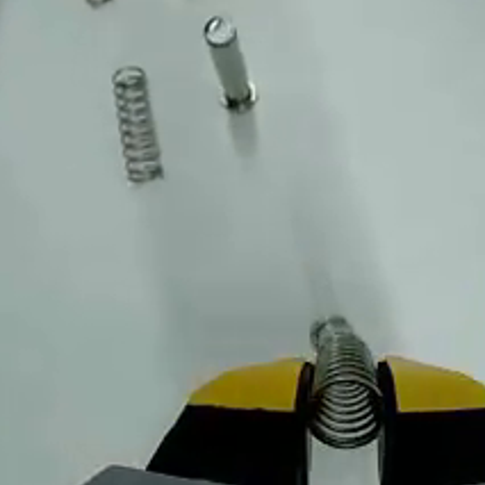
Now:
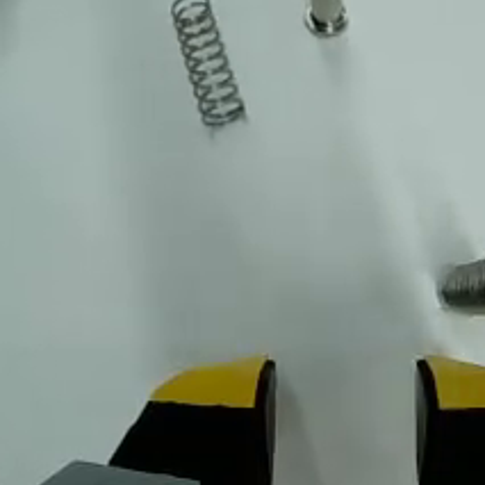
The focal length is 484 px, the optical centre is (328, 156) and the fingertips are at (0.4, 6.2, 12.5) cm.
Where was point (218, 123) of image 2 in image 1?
[140, 180]
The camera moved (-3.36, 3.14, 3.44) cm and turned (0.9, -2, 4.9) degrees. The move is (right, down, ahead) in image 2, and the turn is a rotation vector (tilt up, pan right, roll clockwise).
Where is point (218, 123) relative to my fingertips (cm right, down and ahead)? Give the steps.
In image 1: (140, 180)
Lens distortion: significant, but it mostly cancels in the depth
Without the rotation = (140, 180) rotated by (-0.9, 2, -4.9) degrees = (162, 202)
Disparity in y = 202 - 123 = 79 px
Pixels from centre = 202 - 156 = 46 px
Depth = (focal length × move down - pixels from centre × move ahead) / disparity = (484 × 3.14 - 46 × 3.44) / 79 = (1519.76 - 158.24) / 79 = 1361.52 / 79 = 17.2 cm
Right of the camera = (x - centre x) × depth / focal length = (218 - 328) × 17.2 / 484 = -3.9 cm
Down from the camera = (y - centre y) × depth / focal length = (123 - 156) × 17.2 / 484 = -1.2 cm
Offset = (right, down, depth) - fingertips = (-3.9, -1.2, 17.2) - (0.4, 6.2, 12.5) = (-4.3, -7.4, 4.7) cm
Between the fingers? no
